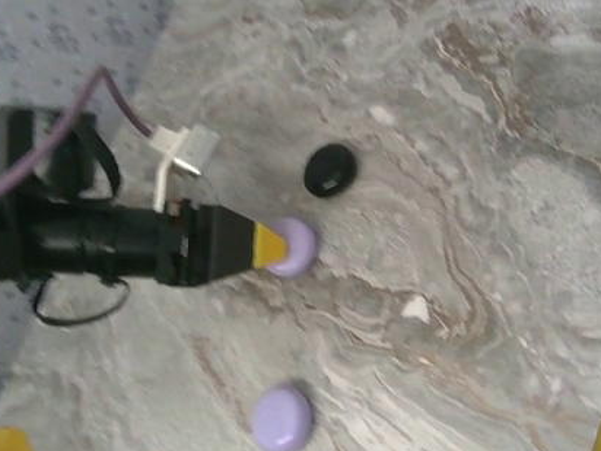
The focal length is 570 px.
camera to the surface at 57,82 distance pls 78.9 centimeters.
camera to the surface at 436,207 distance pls 42.0 centimeters.
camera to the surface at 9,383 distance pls 70.7 centimeters.
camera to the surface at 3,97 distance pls 74.1 centimeters.
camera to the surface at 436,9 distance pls 50.0 centimeters.
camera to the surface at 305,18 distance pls 61.7 centimeters.
